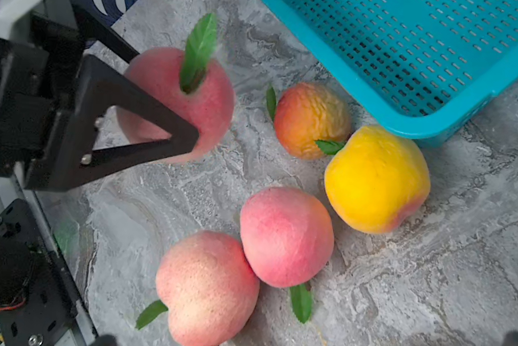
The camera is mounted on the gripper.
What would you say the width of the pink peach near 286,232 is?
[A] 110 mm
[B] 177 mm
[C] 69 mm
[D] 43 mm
C
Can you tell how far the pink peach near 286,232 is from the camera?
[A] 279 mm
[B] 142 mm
A
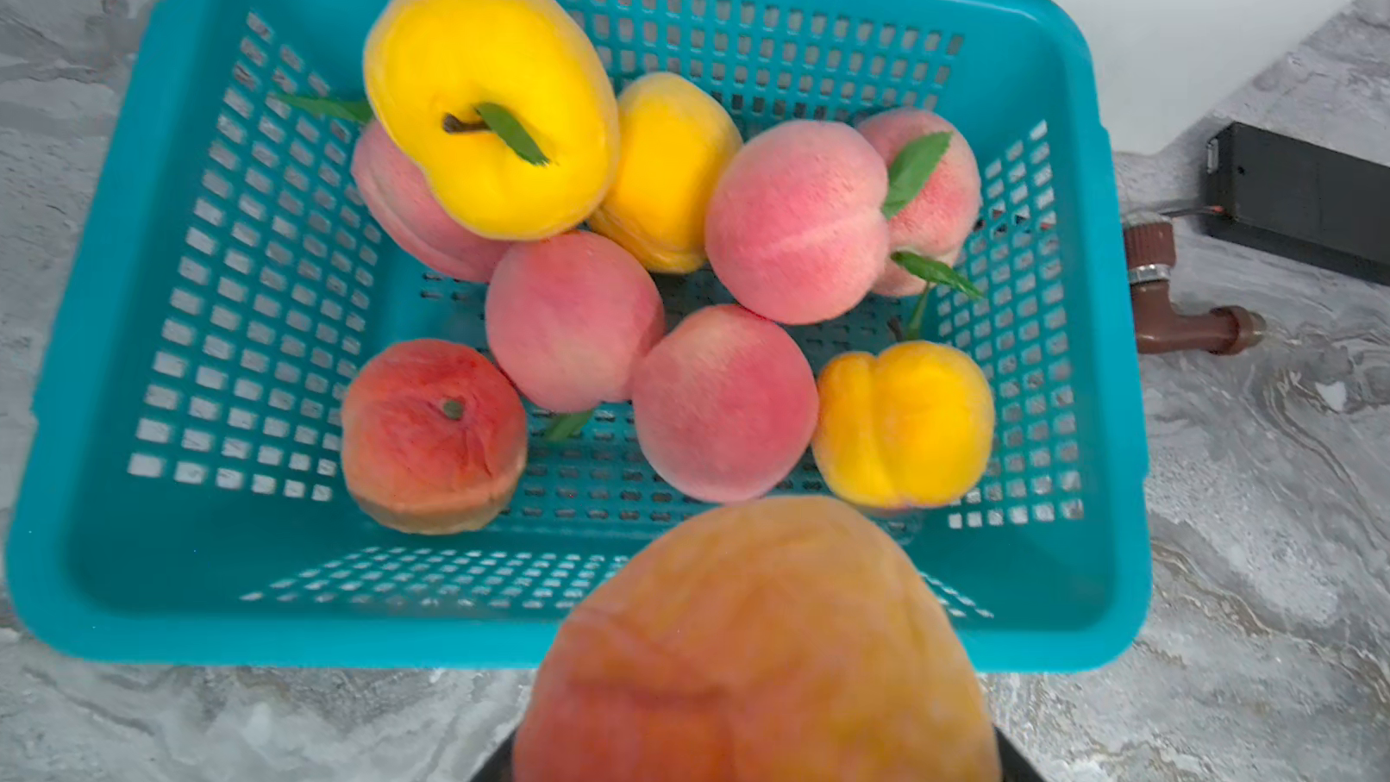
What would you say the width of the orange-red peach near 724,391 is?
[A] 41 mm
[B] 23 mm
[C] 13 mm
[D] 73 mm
D
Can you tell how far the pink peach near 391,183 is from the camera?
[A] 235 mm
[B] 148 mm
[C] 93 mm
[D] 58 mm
A
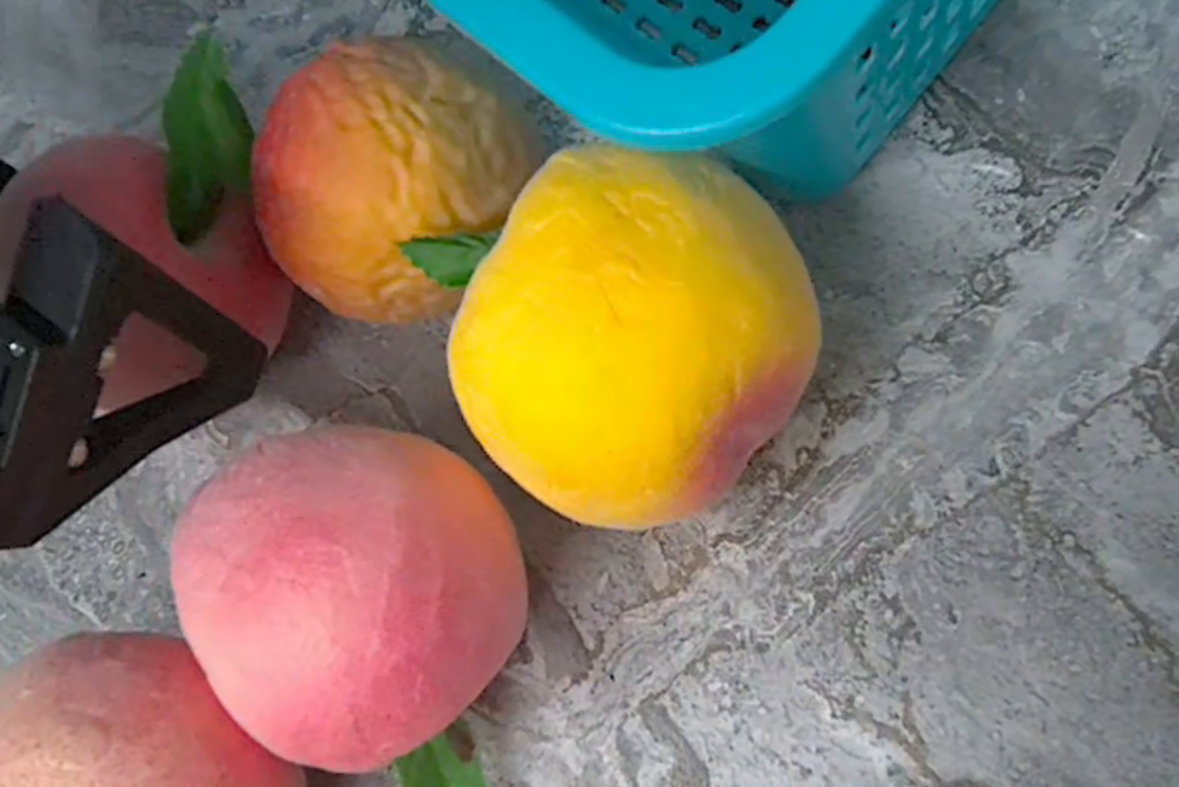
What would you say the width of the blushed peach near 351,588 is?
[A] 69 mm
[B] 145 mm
A
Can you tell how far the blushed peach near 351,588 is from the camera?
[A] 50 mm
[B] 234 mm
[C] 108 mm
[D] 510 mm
B
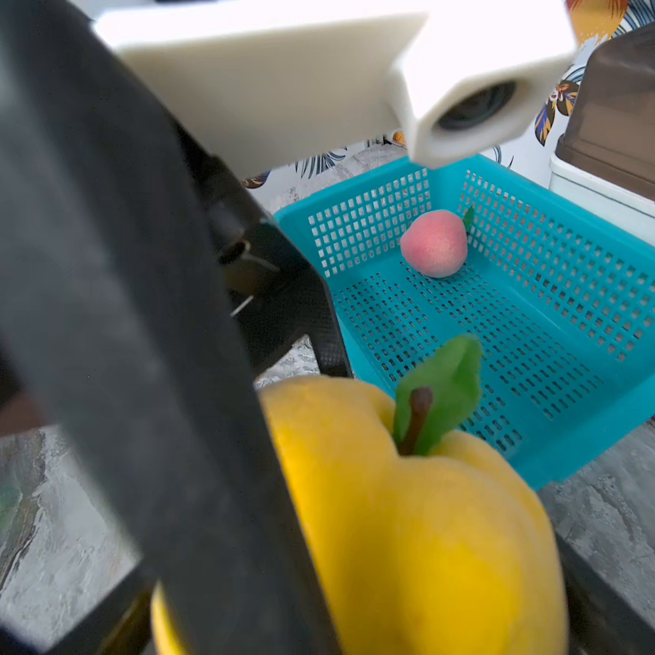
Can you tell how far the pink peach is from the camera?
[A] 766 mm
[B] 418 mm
B
